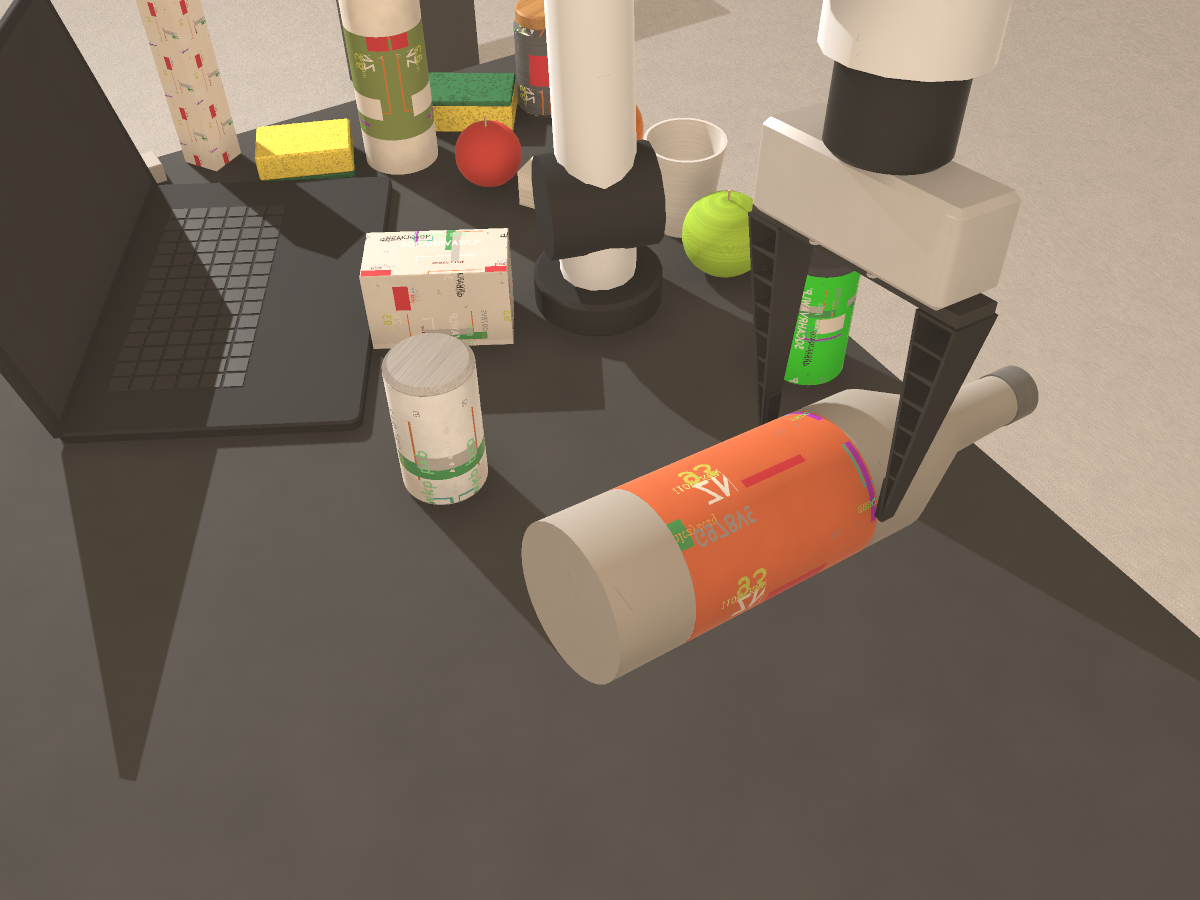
Q1. How far away does point (x=225, y=115) sit from the point where this was shot, in mm? Reply in plain English.
A1. Around 1180mm.

Q2. How far away does the cup at (x=686, y=175) sit from the point where this was shot, in mm? Reply in plain English.
A2. Around 1046mm.

Q3. How far away does the can at (x=436, y=417) sit from the point where this was shot, in mm? Reply in plain English.
A3. Around 801mm.

Q4. How far away does the sponge at (x=305, y=151) sit from the point where this was shot, in mm? Reply in plain English.
A4. Around 1159mm.

Q5. How far away does point (x=529, y=167) sit from the point where this was shot, in mm? Reply in plain English.
A5. Around 1128mm.

Q6. How far away does point (x=144, y=68) sit from the point where this was shot, in mm? Reply in plain English.
A6. Around 2901mm.

Q7. Tell me the distance from the viewpoint to point (x=579, y=273). Measure in mm. Reply in plain English.
A7. Its depth is about 988mm.

